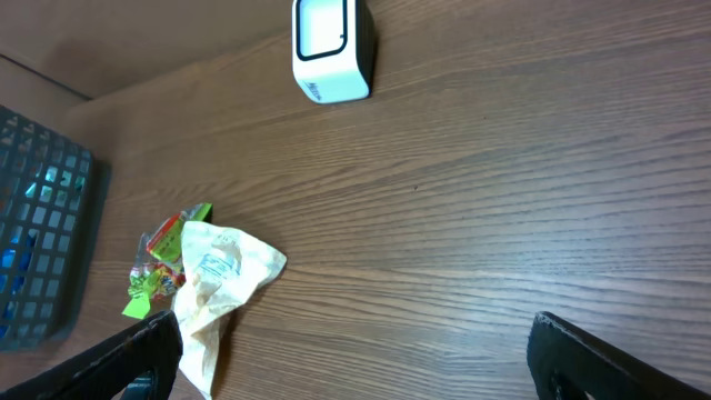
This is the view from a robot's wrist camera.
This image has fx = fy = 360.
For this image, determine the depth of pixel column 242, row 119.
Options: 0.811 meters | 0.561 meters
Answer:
0.561 meters
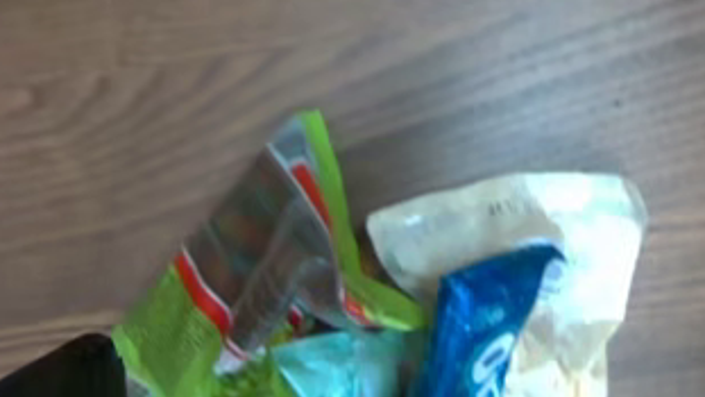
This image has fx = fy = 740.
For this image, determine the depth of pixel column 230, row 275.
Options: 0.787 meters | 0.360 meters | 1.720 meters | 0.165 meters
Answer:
0.360 meters
